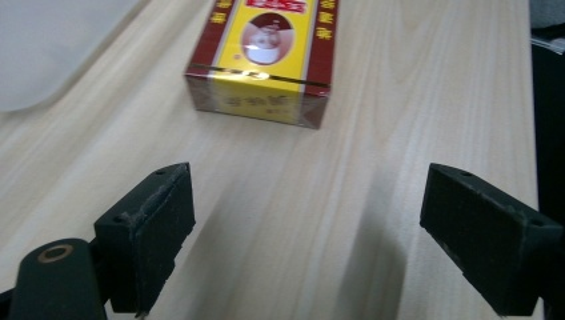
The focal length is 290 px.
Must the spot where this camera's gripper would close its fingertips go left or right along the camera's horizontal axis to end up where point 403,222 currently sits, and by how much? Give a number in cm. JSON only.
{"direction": "right", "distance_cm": 3.8}

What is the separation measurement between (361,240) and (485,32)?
15.4cm

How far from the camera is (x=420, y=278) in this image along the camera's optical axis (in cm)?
10.6

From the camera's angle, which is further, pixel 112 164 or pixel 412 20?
pixel 412 20

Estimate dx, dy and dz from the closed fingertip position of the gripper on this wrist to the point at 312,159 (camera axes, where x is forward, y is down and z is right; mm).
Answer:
(14, -7, 3)

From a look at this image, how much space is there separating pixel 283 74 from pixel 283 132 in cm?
2.8

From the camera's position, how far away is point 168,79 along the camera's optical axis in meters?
0.142

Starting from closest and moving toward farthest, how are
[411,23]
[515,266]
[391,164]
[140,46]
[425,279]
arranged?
[515,266], [425,279], [391,164], [140,46], [411,23]

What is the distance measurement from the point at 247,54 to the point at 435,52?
0.364 feet

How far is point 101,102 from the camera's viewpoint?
0.438ft

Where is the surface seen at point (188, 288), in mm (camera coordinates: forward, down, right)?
(100, 45, -32)

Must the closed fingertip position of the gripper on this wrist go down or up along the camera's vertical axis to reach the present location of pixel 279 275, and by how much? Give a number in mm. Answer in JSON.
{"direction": "down", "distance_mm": 35}

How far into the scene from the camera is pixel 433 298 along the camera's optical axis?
103 mm

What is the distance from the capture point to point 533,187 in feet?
0.413

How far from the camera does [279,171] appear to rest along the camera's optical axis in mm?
123

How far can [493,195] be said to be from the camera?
7.0 cm

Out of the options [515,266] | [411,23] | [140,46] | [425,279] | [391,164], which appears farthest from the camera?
[411,23]

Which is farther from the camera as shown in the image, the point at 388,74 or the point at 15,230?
the point at 388,74

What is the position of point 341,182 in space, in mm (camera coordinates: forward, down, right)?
(122, 10, 26)

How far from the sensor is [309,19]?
5.06 inches

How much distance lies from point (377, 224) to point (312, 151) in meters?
0.041

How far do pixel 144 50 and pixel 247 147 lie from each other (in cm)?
8.0

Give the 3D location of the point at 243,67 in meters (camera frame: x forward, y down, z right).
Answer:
(0.114, -0.037, -0.015)

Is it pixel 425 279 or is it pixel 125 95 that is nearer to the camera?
pixel 425 279

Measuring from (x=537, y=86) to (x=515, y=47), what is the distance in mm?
134

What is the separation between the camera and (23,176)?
0.115 m

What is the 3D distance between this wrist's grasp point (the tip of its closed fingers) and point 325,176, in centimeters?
1.3
